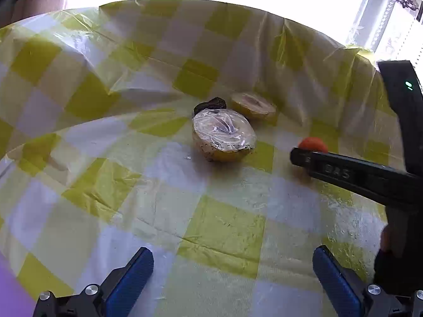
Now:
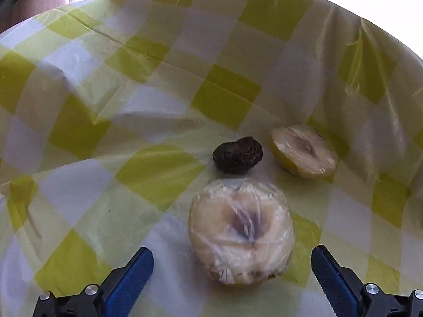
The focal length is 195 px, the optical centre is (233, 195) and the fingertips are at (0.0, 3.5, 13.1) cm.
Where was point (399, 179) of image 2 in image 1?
[328, 122]
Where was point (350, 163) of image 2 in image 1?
[288, 114]
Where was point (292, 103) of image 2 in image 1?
[242, 78]
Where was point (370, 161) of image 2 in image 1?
[302, 110]
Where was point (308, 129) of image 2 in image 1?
[254, 93]
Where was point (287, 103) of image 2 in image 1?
[238, 79]
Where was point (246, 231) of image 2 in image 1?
[226, 129]
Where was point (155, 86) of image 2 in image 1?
[146, 74]
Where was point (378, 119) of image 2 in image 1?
[301, 81]
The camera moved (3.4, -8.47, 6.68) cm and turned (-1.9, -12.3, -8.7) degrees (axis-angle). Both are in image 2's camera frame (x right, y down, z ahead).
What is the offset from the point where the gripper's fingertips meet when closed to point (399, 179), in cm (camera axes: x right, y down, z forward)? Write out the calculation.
Same point in image 1: (328, 122)
Lens distortion: too large to triangulate
Depth by eye ≈ 17.1 cm
Right of the camera ≈ 20.2 cm
Down from the camera ≈ -1.9 cm
Offset = (right, down, depth) − fingertips = (20.2, -1.9, 17.1) − (0.0, 3.5, 13.1) = (20.2, -5.4, 4.0) cm
Would closing now pinch that exact spot? no
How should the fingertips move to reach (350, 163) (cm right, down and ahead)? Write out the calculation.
Same point in image 1: (288, 114)
Lens distortion: too large to triangulate
Depth by eye ≈ 18.8 cm
Right of the camera ≈ 13.2 cm
Down from the camera ≈ -3.6 cm
Offset = (right, down, depth) − fingertips = (13.2, -3.6, 18.8) − (0.0, 3.5, 13.1) = (13.2, -7.1, 5.7) cm
Would closing now pinch that exact spot? no
